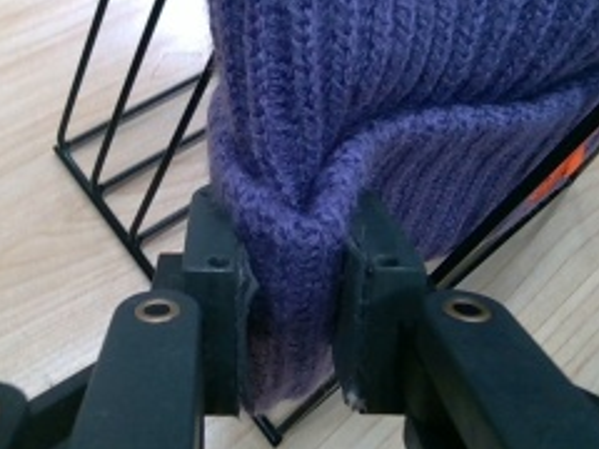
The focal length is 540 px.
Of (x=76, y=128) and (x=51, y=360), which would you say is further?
(x=76, y=128)

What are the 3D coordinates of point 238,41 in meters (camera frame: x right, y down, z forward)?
(-0.009, -0.026, 0.076)

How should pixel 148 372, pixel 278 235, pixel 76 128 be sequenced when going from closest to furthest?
pixel 148 372 < pixel 278 235 < pixel 76 128

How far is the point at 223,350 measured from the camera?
78 mm

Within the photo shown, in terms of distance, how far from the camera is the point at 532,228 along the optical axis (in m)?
0.26

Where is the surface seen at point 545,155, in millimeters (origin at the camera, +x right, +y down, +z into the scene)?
(47, -13, 111)

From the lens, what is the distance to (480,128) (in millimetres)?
95

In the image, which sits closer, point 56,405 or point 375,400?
point 56,405

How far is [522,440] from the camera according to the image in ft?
0.17

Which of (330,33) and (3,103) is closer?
(330,33)

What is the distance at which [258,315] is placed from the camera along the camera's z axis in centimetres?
9.0

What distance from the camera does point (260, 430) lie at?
200mm

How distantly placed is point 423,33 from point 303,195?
0.100ft

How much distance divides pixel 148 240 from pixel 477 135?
164 millimetres

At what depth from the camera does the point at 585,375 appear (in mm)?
232

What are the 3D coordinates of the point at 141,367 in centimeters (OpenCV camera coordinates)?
(-1.8, 1.6, 5.9)

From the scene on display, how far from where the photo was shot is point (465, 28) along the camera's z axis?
0.09 metres

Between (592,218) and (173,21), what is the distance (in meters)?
0.24

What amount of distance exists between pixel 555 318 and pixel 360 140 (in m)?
0.19

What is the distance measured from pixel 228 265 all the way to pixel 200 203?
0.068ft

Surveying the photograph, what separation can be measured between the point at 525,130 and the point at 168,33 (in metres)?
0.24

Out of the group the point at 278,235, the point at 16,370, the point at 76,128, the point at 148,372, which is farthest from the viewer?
the point at 76,128

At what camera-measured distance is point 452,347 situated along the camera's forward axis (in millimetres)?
67
